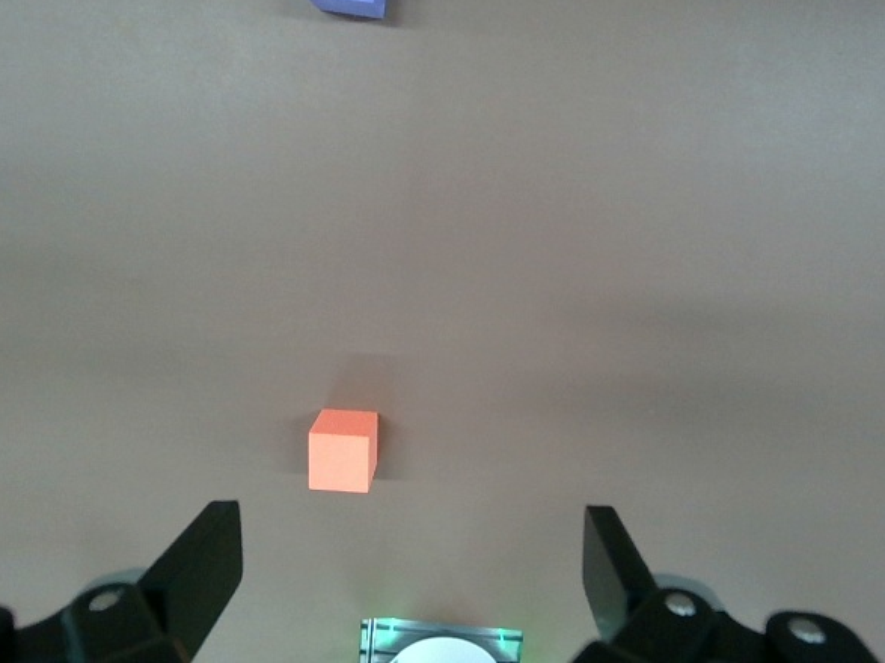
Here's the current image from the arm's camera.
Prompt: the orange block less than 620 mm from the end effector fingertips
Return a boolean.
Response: True

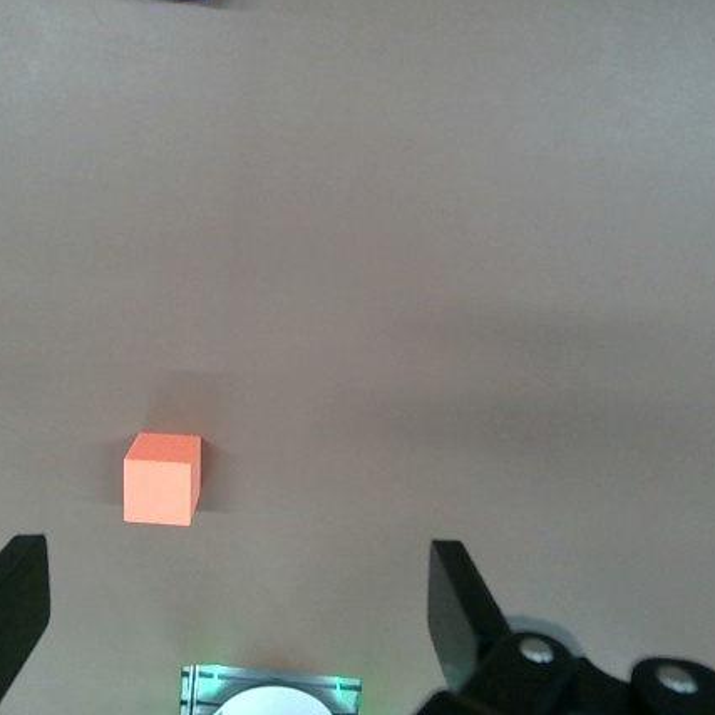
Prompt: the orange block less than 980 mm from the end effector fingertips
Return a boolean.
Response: True

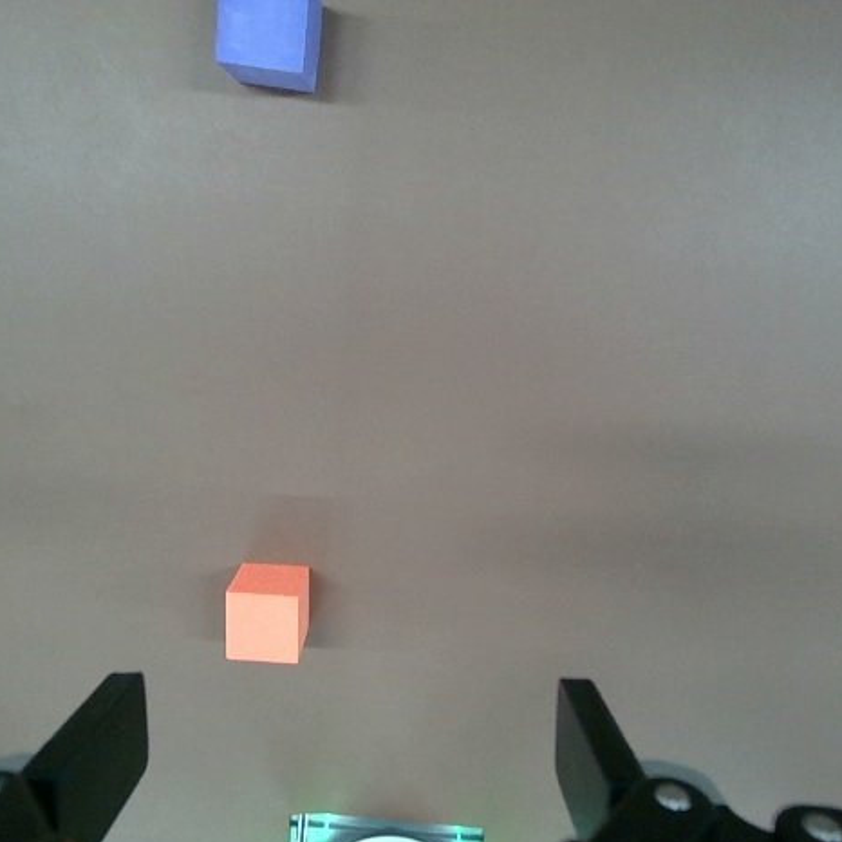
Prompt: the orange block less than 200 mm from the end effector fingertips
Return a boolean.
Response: False

